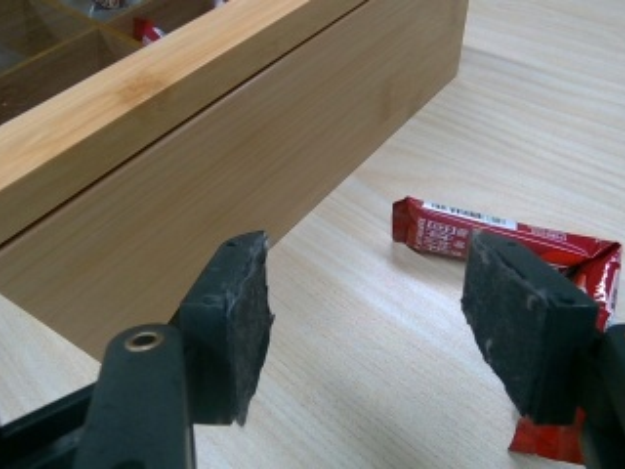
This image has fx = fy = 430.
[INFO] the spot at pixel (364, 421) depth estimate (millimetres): 137
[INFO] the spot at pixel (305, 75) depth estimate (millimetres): 149
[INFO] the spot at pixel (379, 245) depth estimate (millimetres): 179
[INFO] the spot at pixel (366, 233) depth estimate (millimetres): 183
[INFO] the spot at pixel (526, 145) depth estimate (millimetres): 203
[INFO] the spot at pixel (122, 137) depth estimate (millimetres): 109
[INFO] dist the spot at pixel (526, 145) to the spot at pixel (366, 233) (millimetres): 95
